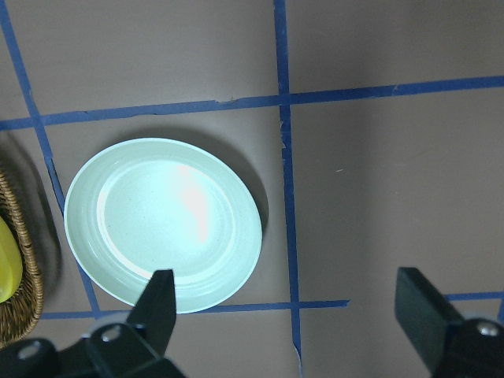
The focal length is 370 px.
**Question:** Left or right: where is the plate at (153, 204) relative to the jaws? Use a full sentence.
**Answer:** To line up with the plate at (153, 204), the gripper must shift left.

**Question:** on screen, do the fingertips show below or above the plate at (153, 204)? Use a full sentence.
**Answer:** The fingertips appear below the plate at (153, 204) in the shot.

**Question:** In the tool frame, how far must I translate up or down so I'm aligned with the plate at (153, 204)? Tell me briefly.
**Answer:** Go 0.022m down.

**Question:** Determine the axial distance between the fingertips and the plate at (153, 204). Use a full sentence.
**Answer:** The forward offset of the plate at (153, 204) from the gripper's fingertips along the tool axis is 0.213m.

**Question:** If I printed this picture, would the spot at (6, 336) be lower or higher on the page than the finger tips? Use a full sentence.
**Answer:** In the picture, the spot at (6, 336) appears lower than the finger tips.

